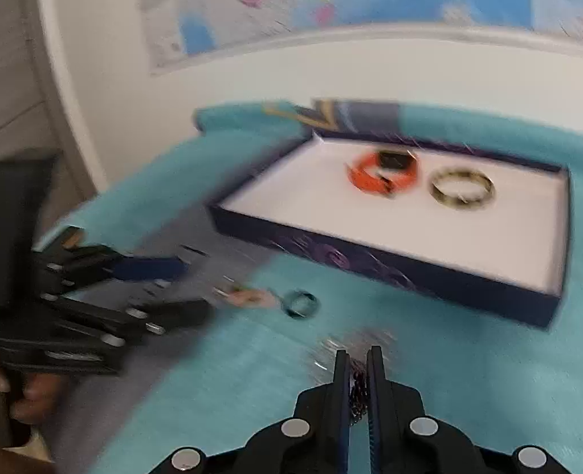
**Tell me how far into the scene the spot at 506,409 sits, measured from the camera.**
13.6cm

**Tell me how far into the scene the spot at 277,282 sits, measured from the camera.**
26.0cm

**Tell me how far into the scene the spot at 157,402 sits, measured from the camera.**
19.4cm

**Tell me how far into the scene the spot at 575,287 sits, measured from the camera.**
18.1cm

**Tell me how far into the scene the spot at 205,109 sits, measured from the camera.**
66.0cm

